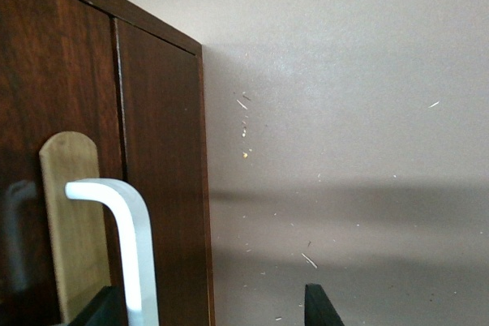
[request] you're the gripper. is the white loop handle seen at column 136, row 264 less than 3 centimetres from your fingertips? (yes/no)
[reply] no
